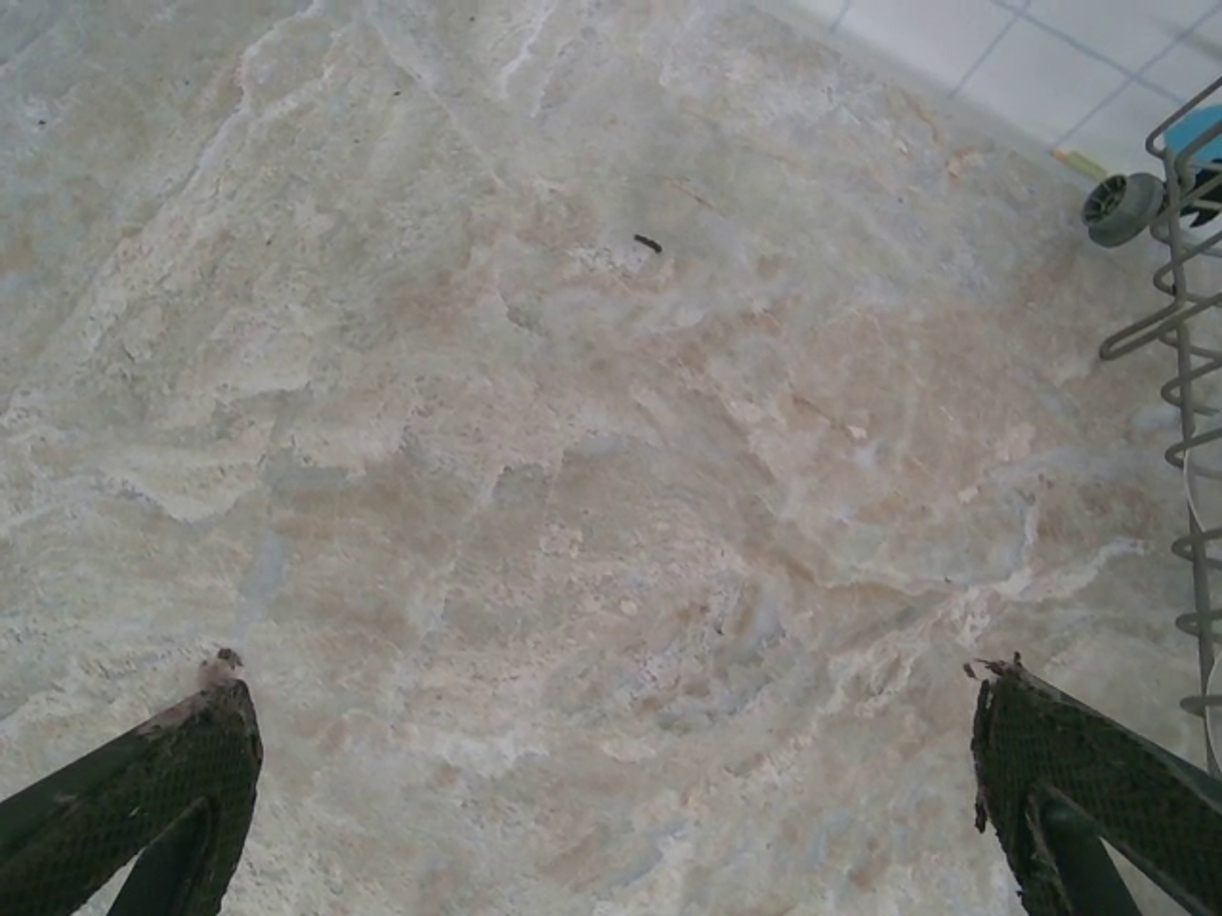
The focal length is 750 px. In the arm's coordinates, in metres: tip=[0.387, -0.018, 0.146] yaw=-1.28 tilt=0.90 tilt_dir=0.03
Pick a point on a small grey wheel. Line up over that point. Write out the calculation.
Small grey wheel: at (1123, 207)
Where the gripper would land: (472, 743)
Error right in the picture ≈ 0.287 m
Error up in the picture ≈ 0.236 m
Picture right, in the arm's axes = (cos(yaw), sin(yaw)) = (cos(-1.28), sin(-1.28)) = (0.287, -0.958)
Picture up, in the arm's axes = (-sin(yaw), cos(yaw)) = (0.958, 0.287)
Move = error right × picture right + error up × picture up = 0.287 × (0.287, -0.958) + 0.236 × (0.958, 0.287) = (0.308, -0.207) m
Goal = tip + move = (0.387, -0.018) + (0.308, -0.207) = (0.695, -0.225) m
Length of the move = √(0.308² + (-0.207)²) = 0.371 m
Lined up to begin with (within 0.02 m)? 0.371 ≥ 0.02, so no
